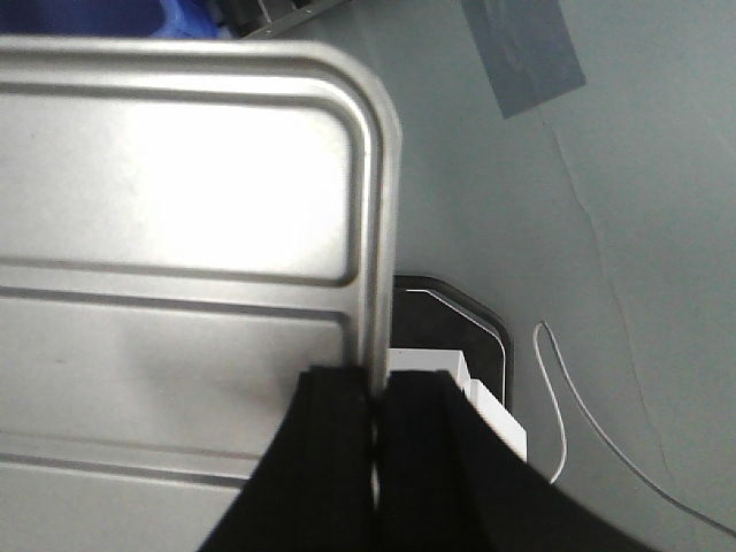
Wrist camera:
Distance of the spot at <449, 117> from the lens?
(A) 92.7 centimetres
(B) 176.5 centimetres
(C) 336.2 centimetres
A
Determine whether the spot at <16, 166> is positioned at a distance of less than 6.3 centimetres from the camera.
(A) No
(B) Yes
A
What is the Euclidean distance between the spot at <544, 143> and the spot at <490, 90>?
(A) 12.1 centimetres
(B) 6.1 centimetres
A
